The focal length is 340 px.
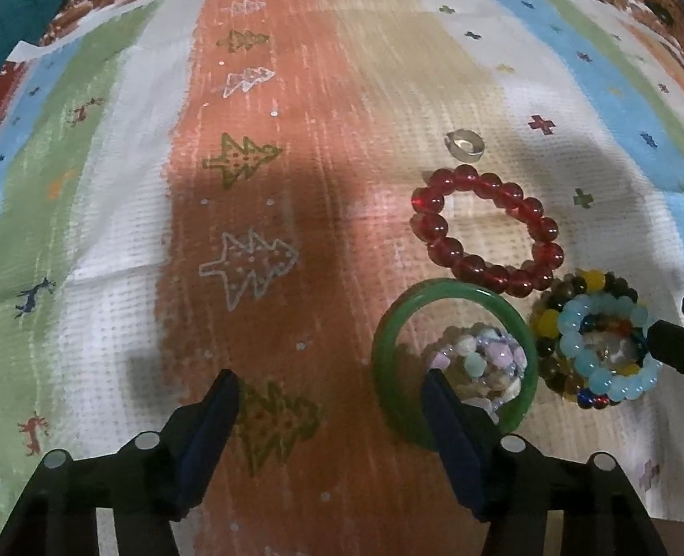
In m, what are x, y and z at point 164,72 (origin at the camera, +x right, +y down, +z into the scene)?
(-0.134, -0.160, 0.201)

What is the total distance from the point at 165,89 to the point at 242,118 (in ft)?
0.264

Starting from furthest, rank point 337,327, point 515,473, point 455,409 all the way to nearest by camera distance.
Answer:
point 337,327 > point 455,409 > point 515,473

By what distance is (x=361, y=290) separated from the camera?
14.2 cm

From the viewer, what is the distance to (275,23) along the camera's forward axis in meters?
0.221

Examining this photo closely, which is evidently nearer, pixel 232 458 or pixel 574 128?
pixel 232 458

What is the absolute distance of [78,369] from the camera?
124 millimetres

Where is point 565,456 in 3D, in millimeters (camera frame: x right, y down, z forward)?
(104, 80, 116)

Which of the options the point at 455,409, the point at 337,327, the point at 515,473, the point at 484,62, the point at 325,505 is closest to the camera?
the point at 515,473

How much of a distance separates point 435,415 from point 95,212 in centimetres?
19.8

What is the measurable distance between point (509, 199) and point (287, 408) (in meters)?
0.144

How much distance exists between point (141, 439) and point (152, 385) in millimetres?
63

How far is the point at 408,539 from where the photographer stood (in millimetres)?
104

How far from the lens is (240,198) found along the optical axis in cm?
15.7

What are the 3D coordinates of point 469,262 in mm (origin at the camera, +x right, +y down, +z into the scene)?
(57, -7, 147)

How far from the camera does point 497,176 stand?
0.162m

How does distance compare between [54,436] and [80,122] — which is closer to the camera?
[54,436]

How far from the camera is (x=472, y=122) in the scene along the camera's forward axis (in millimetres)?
180

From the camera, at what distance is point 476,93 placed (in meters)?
0.190

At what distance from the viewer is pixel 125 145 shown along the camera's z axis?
0.174 metres

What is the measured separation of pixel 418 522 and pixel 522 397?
6.8 cm

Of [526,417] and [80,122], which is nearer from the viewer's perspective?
[526,417]

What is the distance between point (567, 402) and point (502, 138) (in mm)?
150
